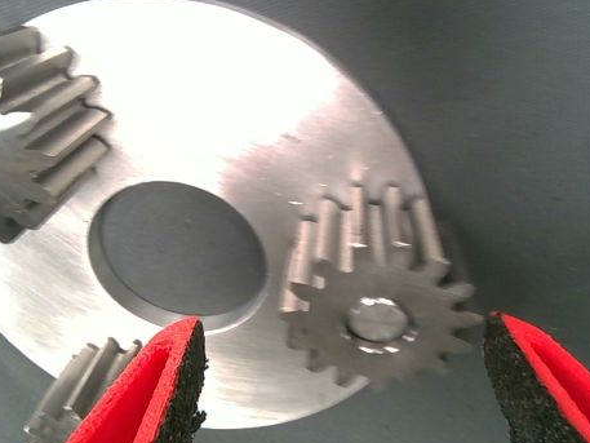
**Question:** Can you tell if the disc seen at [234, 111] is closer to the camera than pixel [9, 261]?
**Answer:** yes

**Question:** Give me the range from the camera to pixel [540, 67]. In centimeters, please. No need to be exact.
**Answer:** 11 cm

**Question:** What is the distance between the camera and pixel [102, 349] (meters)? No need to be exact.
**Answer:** 0.15 m

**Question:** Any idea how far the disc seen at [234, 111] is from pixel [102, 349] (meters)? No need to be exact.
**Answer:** 0.08 m

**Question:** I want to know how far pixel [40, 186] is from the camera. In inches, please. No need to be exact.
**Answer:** 4 in

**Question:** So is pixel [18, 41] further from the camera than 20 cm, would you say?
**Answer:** no

